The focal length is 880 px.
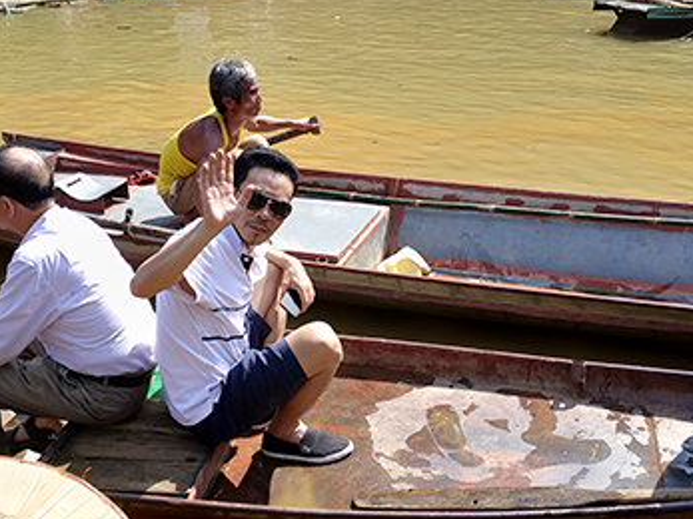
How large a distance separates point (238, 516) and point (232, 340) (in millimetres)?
686

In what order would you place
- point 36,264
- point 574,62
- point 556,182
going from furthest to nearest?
point 574,62, point 556,182, point 36,264

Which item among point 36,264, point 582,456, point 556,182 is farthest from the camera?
point 556,182

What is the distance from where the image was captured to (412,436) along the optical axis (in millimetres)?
4125

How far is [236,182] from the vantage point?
3.37 meters

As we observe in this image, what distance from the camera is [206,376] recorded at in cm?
347

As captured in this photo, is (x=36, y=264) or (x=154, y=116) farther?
(x=154, y=116)

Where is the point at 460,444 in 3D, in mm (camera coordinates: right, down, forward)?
(515, 843, 4076)

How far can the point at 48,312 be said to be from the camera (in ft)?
10.7

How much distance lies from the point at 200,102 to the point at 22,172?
26.8 ft

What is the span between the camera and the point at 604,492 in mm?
3495

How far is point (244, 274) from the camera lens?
11.0ft

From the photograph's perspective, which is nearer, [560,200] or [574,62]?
[560,200]

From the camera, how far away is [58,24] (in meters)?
17.1

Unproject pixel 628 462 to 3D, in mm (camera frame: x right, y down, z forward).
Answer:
(1226, 886, 3949)

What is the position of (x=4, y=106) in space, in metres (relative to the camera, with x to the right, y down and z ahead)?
(-4.41, -1.97, 11.11)

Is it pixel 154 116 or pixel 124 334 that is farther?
pixel 154 116

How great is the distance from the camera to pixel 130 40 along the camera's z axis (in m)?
15.3

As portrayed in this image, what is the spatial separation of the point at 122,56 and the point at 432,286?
1020 centimetres

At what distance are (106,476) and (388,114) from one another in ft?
24.9

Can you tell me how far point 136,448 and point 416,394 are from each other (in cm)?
142

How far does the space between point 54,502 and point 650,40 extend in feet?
45.8

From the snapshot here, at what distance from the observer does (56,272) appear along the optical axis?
3.20 meters
